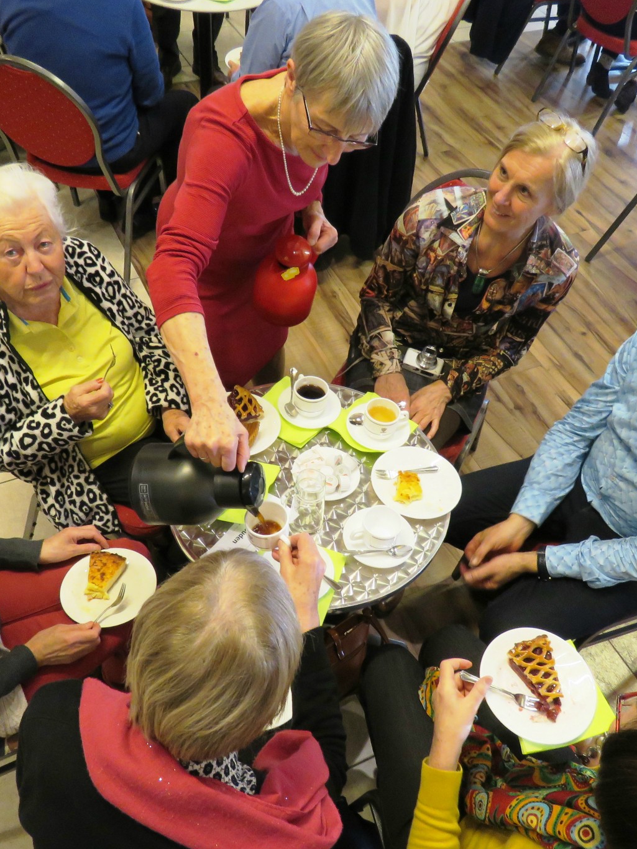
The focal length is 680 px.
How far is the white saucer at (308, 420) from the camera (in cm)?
189.6
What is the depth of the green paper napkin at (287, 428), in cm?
186.0
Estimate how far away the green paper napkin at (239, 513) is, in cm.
164.6
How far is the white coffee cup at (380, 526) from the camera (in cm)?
165.6
